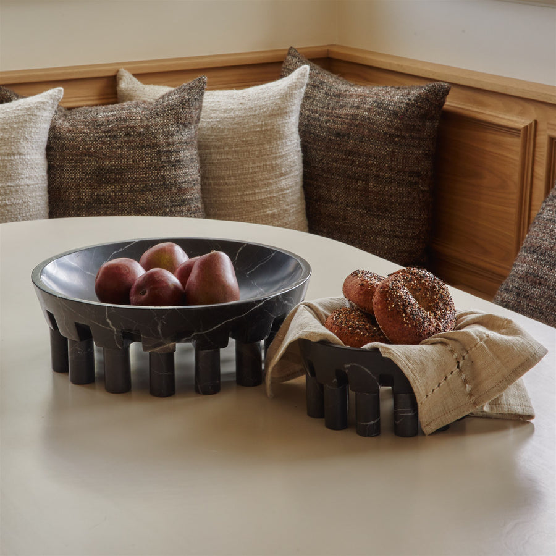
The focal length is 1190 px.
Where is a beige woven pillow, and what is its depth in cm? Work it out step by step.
Location: (247, 150)
Edges: (125, 70), (306, 230)
Size in the image = √((306 - 125)² + (230 - 70)²) = 242 px
Physical size ≈ 57.5 cm
Distance = focal length × physical size / size in the image = 1190 × 57.5 / 242 = 282.7 cm
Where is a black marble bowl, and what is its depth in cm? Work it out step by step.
Location: (167, 324)
Edges: (49, 324), (303, 296)
Size in the image = √((303 - 49)² + (324 - 296)²) = 256 px
Physical size ≈ 29.9 cm
Distance = focal length × physical size / size in the image = 1190 × 29.9 / 256 = 139.0 cm
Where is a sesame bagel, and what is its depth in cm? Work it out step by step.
Location: (413, 306)
Edges: (373, 302), (454, 310)
Size in the image = √((454 - 373)² + (310 - 302)²) = 81 px
Physical size ≈ 8.9 cm
Distance = focal length × physical size / size in the image = 1190 × 8.9 / 81 = 130.8 cm
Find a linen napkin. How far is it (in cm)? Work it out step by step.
Location: (433, 363)
Edges: (272, 341), (519, 375)
Size in the image = √((519 - 272)² + (375 - 341)²) = 249 px
Physical size ≈ 27.0 cm
Distance = focal length × physical size / size in the image = 1190 × 27.0 / 249 = 129.0 cm
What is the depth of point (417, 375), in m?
1.256
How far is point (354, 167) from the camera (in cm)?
286.8
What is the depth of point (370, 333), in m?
1.305
